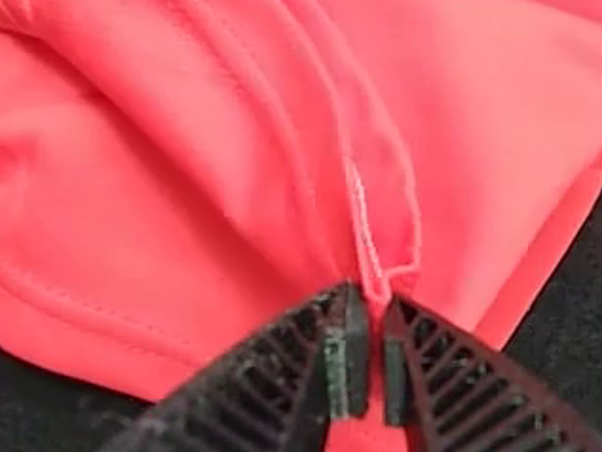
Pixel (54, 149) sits 18.6 centimetres from the camera.
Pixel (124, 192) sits 18.6 centimetres from the camera.
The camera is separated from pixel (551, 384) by 20.8 centimetres.
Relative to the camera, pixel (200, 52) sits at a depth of 16.6 centimetres.
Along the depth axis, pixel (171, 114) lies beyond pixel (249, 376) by 5.3 centimetres.
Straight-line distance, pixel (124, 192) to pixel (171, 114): 2.7 centimetres.
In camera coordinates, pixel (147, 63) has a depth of 16.7 centimetres.
